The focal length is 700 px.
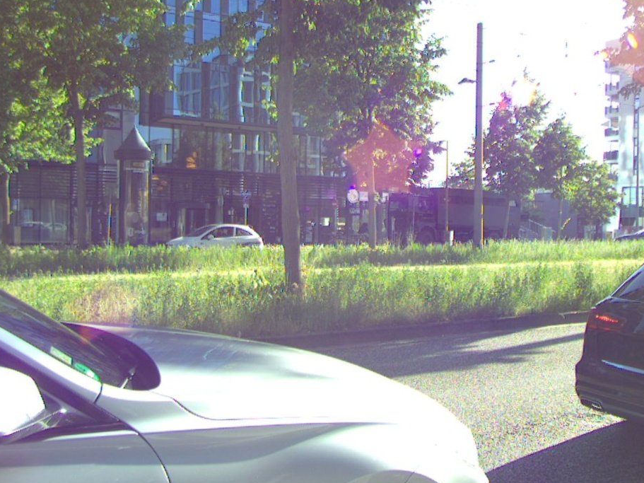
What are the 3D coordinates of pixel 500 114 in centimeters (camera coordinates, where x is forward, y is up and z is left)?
(4381, 761, -1099)

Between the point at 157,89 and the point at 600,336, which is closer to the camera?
the point at 600,336

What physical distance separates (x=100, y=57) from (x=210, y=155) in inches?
1122

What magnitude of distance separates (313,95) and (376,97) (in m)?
3.26

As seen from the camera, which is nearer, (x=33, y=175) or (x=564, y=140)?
(x=564, y=140)

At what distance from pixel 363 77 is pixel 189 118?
25.6 m

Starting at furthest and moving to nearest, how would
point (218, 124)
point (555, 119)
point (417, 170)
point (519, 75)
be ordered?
1. point (218, 124)
2. point (519, 75)
3. point (417, 170)
4. point (555, 119)

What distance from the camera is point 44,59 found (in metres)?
17.3

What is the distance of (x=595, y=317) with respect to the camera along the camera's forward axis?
16.0 ft

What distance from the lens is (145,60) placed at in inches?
738

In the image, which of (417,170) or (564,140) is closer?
(564,140)

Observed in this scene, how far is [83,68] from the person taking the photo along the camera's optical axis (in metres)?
17.8

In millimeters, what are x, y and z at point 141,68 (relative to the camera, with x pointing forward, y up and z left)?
(18734, 4556, 4982)

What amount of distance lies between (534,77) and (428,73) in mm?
22999

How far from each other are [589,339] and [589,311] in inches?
7.3

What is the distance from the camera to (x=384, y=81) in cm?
2333

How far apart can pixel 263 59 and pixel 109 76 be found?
11.1m

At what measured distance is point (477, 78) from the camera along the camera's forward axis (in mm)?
27086

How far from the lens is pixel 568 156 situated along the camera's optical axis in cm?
2838

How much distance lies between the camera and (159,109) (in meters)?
43.7

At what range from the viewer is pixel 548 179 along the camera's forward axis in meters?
28.5

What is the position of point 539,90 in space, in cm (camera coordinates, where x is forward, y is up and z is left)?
(4490, 922, -1372)

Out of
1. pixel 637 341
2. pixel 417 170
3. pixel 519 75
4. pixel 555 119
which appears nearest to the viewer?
pixel 637 341
